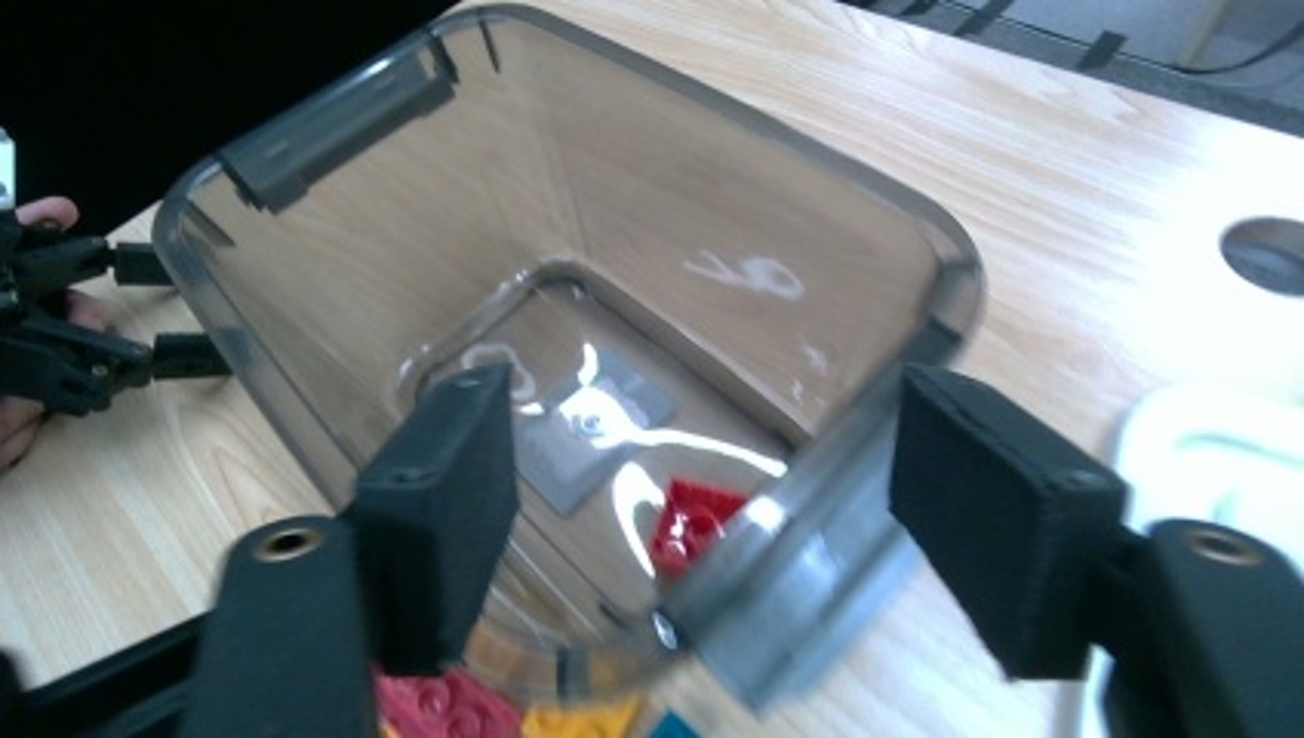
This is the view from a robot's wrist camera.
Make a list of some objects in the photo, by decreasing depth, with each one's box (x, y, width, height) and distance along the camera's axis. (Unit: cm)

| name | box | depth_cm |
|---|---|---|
| clear gray plastic bin | [154, 6, 827, 698] | 32.9 |
| red plastic block | [649, 477, 98, 98] | 25.8 |

